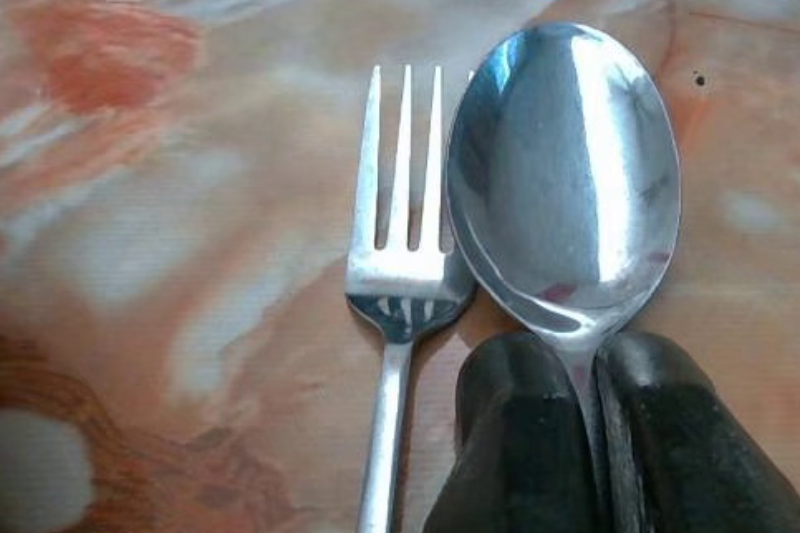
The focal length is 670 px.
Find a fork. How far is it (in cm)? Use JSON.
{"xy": [408, 290], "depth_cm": 11.1}
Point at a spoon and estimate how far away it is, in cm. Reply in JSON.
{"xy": [563, 161], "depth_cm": 12.1}
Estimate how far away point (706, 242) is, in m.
0.12
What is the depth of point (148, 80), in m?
0.15
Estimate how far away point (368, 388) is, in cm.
10.8
